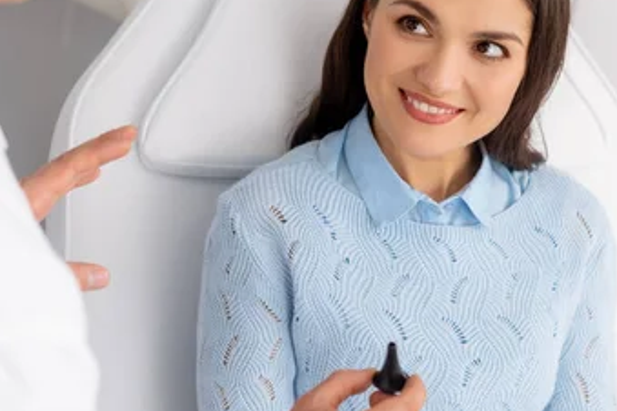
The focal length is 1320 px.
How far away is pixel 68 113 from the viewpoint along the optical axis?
1341 millimetres

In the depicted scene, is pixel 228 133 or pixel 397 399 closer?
pixel 397 399

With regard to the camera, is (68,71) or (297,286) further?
(68,71)

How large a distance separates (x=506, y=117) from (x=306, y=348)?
332 mm

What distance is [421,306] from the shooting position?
4.25 ft

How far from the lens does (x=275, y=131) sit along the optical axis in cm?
143

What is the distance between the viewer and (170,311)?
136 centimetres

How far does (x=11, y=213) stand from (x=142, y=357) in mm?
661

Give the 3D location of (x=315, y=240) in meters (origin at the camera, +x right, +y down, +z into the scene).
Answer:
(0.01, 0.03, 1.28)

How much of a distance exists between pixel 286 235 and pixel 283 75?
24cm

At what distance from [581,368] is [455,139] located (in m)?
0.28

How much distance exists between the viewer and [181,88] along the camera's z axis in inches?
54.1

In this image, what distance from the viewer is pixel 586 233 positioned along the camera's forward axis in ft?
4.61

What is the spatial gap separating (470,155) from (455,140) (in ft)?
0.41

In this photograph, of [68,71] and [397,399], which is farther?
[68,71]

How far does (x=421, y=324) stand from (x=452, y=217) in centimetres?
12

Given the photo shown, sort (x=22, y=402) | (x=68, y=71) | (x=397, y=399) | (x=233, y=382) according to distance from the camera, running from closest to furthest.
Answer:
(x=22, y=402) → (x=397, y=399) → (x=233, y=382) → (x=68, y=71)

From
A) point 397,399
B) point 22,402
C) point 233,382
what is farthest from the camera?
point 233,382

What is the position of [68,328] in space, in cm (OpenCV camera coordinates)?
(-13, 6, 69)

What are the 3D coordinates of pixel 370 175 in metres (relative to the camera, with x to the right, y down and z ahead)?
(0.06, -0.03, 1.32)

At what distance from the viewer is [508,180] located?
55.4 inches

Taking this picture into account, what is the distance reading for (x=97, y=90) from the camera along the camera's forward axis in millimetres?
1358

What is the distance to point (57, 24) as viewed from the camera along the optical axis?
7.20 ft
